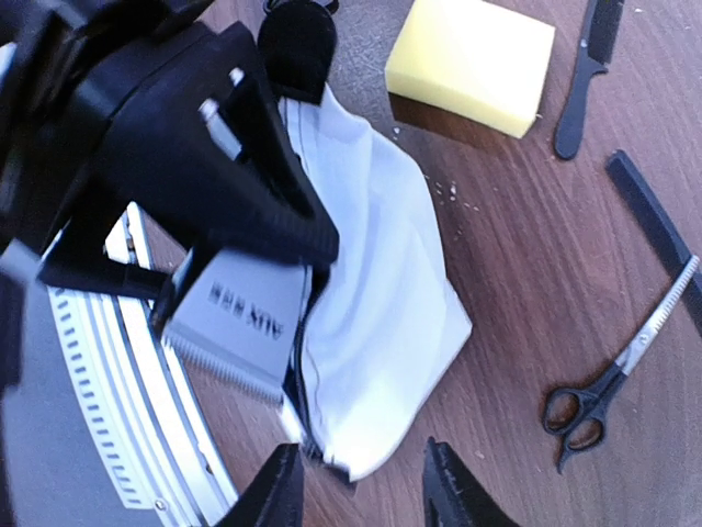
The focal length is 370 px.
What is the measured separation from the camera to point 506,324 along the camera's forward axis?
20.1cm

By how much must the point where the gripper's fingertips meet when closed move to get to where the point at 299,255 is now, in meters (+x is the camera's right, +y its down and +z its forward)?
(-0.018, -0.056, 0.016)

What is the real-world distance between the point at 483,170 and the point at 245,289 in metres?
0.16

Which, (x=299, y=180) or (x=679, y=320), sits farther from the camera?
(x=679, y=320)

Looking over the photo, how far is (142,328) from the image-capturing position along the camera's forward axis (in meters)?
0.23

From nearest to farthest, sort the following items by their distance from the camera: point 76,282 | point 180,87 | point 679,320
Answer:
point 180,87 → point 76,282 → point 679,320

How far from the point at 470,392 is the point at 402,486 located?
0.08m

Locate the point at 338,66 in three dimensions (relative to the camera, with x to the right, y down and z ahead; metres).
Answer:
(-0.012, -0.126, 0.219)

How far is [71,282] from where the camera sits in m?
0.09

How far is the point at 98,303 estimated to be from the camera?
0.24 m

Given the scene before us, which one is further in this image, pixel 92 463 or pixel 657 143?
pixel 92 463

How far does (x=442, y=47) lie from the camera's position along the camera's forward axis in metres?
0.18

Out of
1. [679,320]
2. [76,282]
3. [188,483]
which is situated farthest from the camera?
[188,483]

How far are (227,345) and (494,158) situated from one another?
0.591 feet

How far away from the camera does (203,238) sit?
94mm

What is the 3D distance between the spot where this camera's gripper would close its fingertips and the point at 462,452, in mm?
141

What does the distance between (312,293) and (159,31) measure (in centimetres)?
8.7

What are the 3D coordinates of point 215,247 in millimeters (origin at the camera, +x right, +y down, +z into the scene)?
(-38, -4, 96)

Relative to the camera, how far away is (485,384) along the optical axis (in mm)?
201

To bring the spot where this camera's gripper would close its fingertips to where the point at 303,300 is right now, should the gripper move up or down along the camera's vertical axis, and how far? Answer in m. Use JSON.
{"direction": "up", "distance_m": 0.042}

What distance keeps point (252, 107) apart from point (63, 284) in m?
0.08

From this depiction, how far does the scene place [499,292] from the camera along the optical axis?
20.2 centimetres

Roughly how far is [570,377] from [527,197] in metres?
0.11

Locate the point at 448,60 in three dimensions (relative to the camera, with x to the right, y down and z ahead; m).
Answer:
(0.050, -0.109, 0.178)

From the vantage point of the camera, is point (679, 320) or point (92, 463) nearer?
point (679, 320)

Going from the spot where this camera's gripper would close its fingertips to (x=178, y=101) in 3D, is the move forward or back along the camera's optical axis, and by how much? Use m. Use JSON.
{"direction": "back", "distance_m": 0.029}

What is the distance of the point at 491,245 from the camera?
0.20m
